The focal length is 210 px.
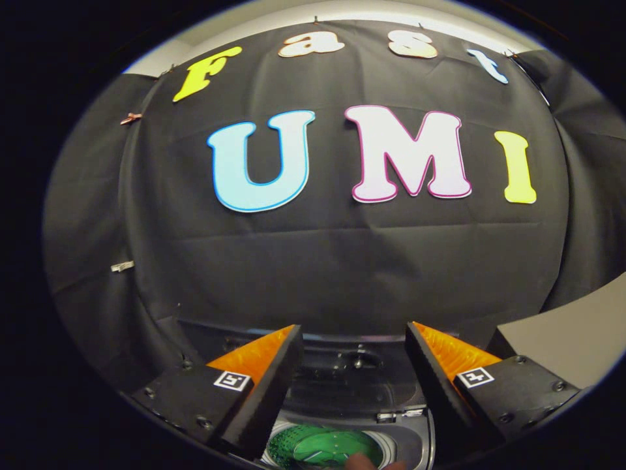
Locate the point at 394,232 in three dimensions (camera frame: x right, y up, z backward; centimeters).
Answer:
(20.4, 1.0, -50.9)

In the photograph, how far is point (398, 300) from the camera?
532 mm

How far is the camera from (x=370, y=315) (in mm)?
552

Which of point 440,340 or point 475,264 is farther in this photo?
point 475,264

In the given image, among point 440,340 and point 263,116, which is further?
point 263,116

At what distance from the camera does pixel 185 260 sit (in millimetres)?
616

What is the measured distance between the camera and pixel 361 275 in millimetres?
539

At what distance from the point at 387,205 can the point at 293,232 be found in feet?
0.82

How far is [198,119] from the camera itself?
1.766 ft

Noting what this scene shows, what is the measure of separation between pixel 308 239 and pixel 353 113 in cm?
40.1

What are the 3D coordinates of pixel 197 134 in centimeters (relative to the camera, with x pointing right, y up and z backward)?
(-39.6, 37.1, -54.6)

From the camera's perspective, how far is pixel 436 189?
0.47 m

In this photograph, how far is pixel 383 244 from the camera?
518 millimetres

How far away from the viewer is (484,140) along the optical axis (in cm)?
41.8

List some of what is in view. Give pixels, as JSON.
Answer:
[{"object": "washing machine", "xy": [356, 391]}]

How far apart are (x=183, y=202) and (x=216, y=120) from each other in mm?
309

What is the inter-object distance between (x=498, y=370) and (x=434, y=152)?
57.5 cm
